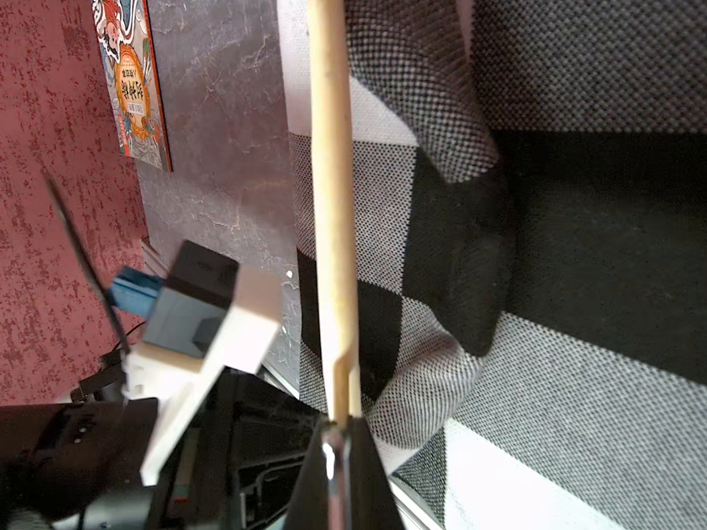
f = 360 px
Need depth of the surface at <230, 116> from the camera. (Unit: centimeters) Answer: about 30.4 centimeters
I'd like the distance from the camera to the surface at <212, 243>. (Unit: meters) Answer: about 0.410 meters
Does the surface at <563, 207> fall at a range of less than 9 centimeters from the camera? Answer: no
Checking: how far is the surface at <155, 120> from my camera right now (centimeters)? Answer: about 42.2 centimeters
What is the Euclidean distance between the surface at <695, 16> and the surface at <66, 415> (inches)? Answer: about 11.2 inches
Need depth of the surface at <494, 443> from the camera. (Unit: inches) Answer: about 7.8 inches
